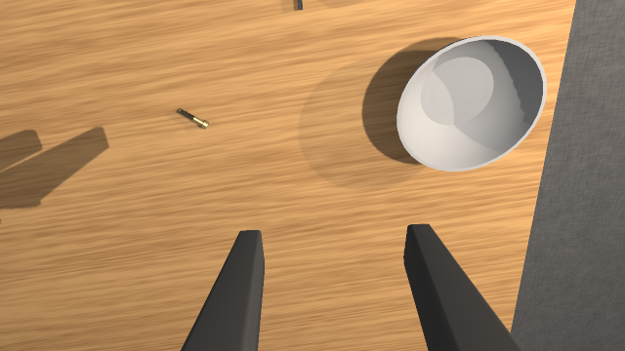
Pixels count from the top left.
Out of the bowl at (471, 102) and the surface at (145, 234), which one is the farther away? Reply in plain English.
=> For the bowl at (471, 102) versus the surface at (145, 234), the deeper object is the surface at (145, 234).
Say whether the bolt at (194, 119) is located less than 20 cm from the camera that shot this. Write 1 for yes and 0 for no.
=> 0
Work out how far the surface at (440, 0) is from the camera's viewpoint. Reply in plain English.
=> Along the camera's viewing axis, the surface at (440, 0) is 34.2 cm out.
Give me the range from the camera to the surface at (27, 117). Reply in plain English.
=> The surface at (27, 117) has a depth from the camera of 37.9 cm.
